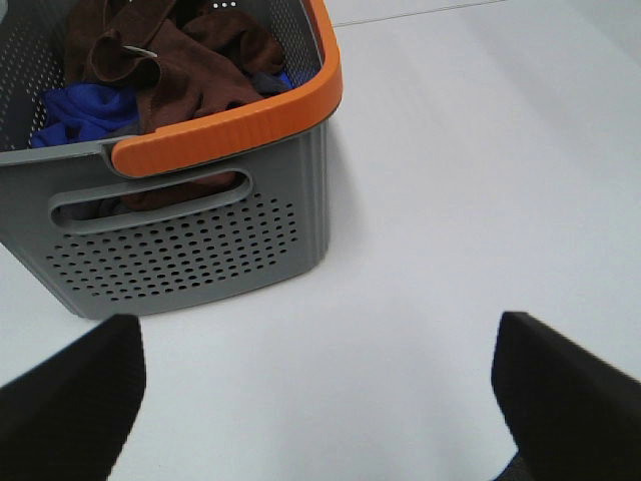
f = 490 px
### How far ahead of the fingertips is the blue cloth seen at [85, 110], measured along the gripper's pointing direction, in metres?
It's 0.362 meters.

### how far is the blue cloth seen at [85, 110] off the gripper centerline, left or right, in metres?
0.208 meters left or so.

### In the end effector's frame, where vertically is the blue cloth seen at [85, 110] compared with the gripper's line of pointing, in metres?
Nudge it 0.003 meters up.

